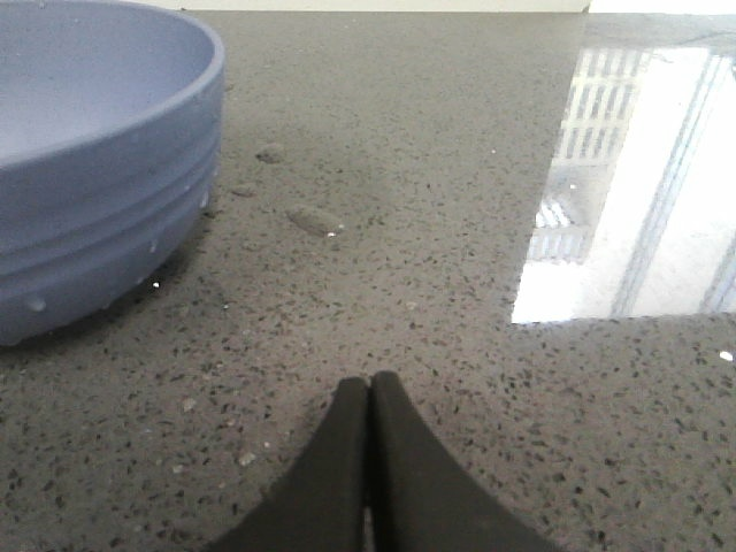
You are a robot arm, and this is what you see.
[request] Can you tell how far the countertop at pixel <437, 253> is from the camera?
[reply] Approximately 0.215 metres.
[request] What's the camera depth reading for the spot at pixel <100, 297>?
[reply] 0.154 metres from the camera.
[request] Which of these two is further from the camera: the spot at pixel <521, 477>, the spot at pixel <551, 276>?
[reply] The spot at pixel <551, 276> is the more distant one.
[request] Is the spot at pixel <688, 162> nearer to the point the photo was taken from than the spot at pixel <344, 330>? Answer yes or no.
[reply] no
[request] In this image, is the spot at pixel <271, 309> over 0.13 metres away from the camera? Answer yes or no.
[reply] yes
